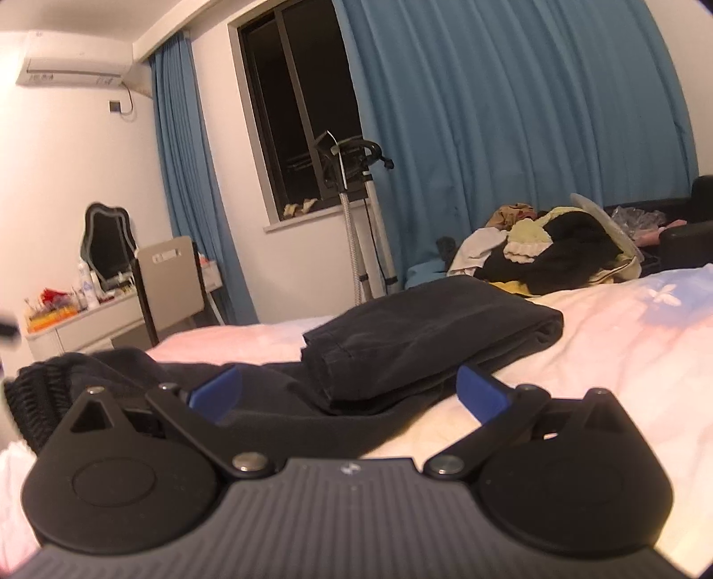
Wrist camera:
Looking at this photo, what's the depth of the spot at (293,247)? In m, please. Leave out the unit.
1.831

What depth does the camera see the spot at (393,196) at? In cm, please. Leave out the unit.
146.3

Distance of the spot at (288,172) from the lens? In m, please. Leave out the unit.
1.848

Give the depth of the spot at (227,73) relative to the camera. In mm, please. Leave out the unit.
1649

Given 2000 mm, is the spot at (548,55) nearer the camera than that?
yes

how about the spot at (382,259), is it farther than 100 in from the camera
no

